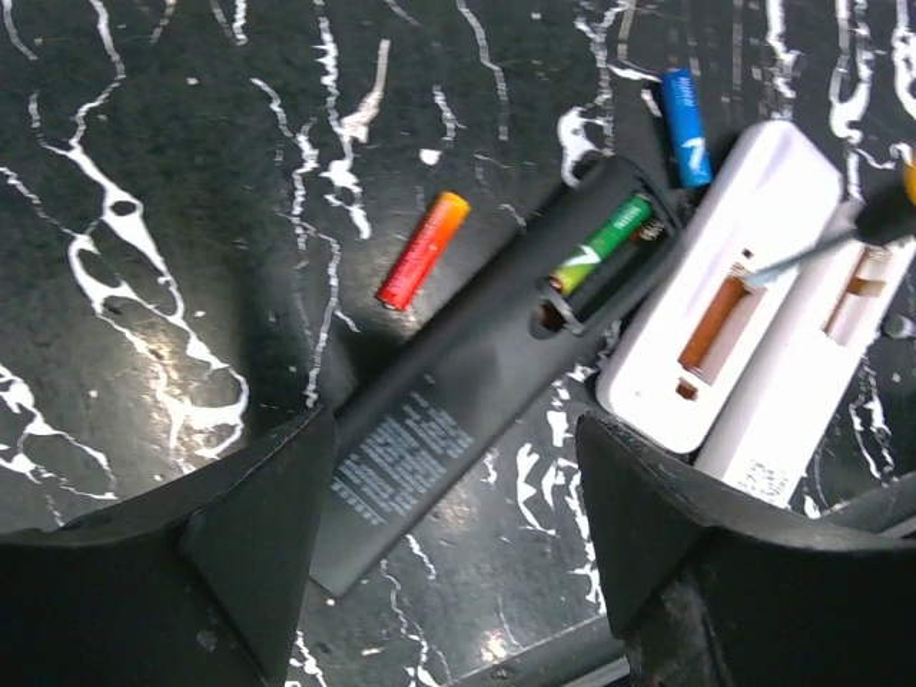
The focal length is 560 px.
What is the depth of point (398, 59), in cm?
18.4
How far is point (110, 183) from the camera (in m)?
0.165
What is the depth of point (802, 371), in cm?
22.4
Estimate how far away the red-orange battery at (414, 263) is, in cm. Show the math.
Actual span ≈ 4.3 cm
Edges: (387, 305), (459, 196)
Span in the image = √((459 - 387)² + (305 - 196)²) = 131 px
Depth = focal length × actual span / span in the image = 560 × 4.3 / 131 = 18.4 cm
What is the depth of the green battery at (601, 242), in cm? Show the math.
Actual span ≈ 4.6 cm
Edges: (554, 288), (646, 200)
Span in the image = √((646 - 554)² + (288 - 200)²) = 127 px
Depth = focal length × actual span / span in the image = 560 × 4.6 / 127 = 20.3 cm
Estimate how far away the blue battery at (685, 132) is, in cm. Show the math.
Actual span ≈ 4.4 cm
Edges: (673, 69), (697, 187)
Span in the image = √((697 - 673)² + (187 - 69)²) = 120 px
Depth = focal length × actual span / span in the image = 560 × 4.4 / 120 = 20.5 cm
